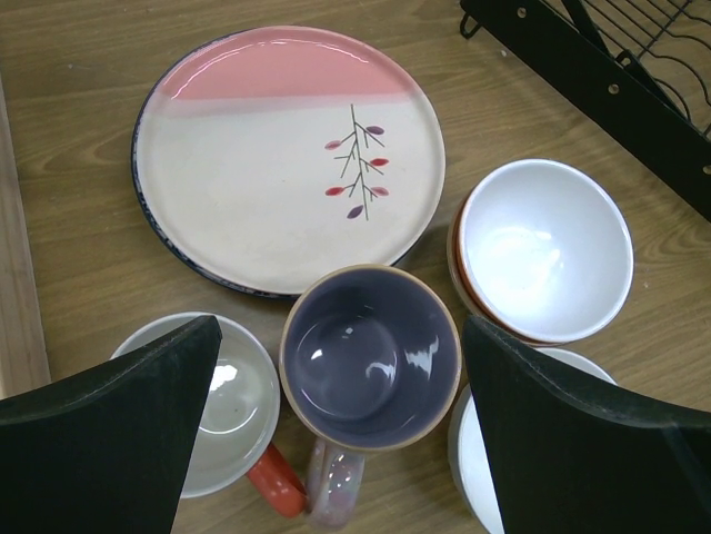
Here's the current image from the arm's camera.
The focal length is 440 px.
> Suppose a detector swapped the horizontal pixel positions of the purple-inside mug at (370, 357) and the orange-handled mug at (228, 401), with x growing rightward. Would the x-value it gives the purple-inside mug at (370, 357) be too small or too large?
too small
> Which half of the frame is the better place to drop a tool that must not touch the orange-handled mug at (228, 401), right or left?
right
